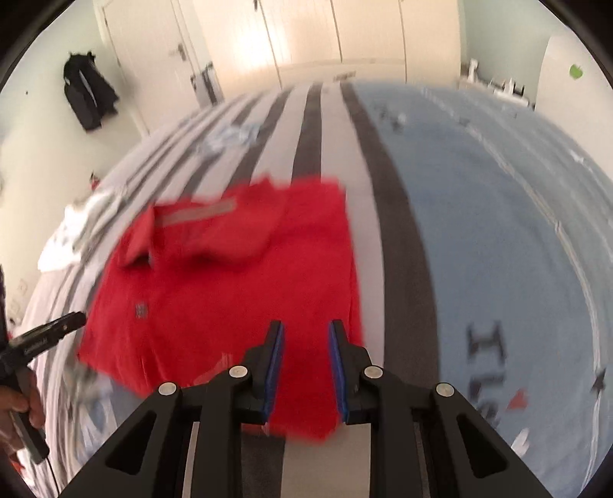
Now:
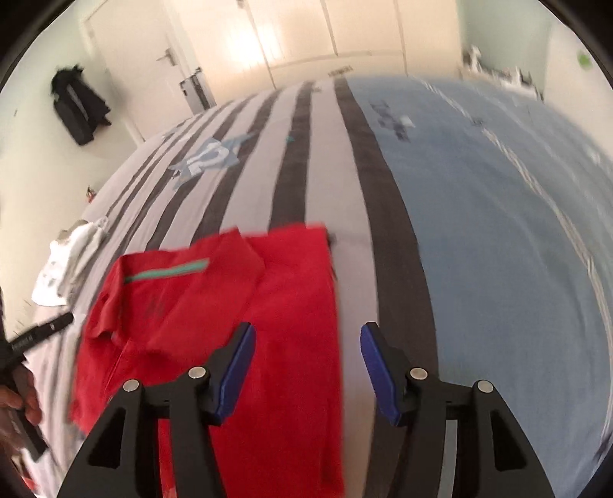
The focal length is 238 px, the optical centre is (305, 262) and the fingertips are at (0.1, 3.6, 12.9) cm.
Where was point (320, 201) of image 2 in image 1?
[332, 168]
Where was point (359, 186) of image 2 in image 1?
[364, 161]
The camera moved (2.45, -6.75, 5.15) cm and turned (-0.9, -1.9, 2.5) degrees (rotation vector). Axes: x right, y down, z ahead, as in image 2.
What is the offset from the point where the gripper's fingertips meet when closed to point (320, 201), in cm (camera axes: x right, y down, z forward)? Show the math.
Same point in image 1: (332, 168)
Lens distortion: too large to triangulate
Depth by eye ~ 24.7 cm
Right of the camera ~ 1.6 cm
Down from the camera ~ -6.5 cm
Offset = (right, down, depth) - fingertips = (1.6, -6.5, 24.7) - (0.1, 3.6, 12.9) = (1.5, -10.1, 11.8) cm
Is that point where the fingertips would close? no
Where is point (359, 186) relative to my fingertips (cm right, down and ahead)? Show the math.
Same point in image 1: (364, 161)
Lens distortion: too large to triangulate
Depth by eye ~ 24.7 cm
Right of the camera ~ 5.9 cm
Down from the camera ~ -8.4 cm
Offset = (right, down, depth) - fingertips = (5.9, -8.4, 24.7) - (0.1, 3.6, 12.9) = (5.8, -12.0, 11.8) cm
Is that point where the fingertips would close? no
